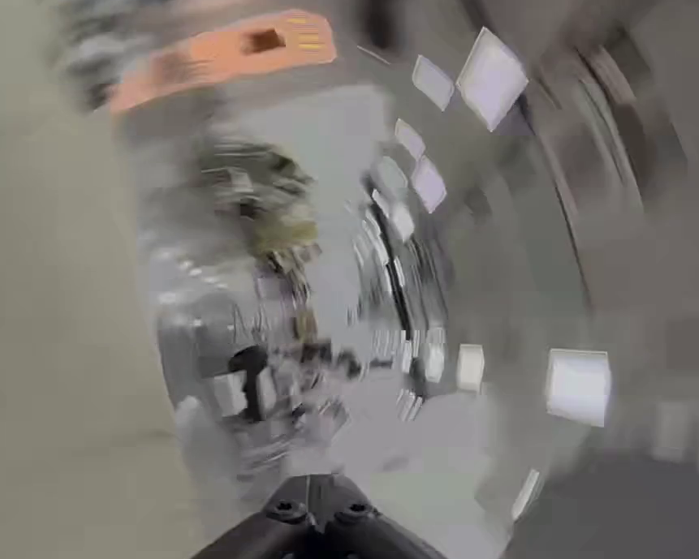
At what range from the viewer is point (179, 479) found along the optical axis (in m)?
1.09

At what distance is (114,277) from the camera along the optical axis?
909 mm

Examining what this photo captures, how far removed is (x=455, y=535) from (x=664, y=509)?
2674mm

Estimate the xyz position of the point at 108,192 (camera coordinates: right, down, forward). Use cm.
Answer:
(-53.6, -19.8, 92.9)

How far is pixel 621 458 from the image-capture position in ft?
3.54

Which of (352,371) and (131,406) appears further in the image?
(352,371)

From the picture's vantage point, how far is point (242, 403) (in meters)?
3.92

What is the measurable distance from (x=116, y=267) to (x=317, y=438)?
3.88 meters

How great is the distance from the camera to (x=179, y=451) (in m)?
1.14

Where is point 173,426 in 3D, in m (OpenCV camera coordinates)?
(-0.465, 0.391, 1.127)

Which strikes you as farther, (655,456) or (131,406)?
(655,456)

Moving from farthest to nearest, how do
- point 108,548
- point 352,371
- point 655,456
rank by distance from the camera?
point 352,371, point 655,456, point 108,548

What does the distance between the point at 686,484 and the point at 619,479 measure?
0.20 m

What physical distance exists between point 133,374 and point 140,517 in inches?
12.22

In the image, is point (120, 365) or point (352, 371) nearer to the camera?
point (120, 365)

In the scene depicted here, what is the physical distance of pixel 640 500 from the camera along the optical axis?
98.8cm

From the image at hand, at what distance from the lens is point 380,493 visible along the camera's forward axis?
3870mm

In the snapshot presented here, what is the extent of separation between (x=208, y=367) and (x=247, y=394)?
68.6cm

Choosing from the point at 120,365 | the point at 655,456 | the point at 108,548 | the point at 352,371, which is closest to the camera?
the point at 108,548

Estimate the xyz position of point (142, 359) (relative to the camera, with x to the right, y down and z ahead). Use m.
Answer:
(-0.484, 0.188, 1.001)

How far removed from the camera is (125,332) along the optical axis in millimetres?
921

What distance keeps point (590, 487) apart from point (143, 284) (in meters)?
1.33

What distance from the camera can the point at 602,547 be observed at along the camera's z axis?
994 mm
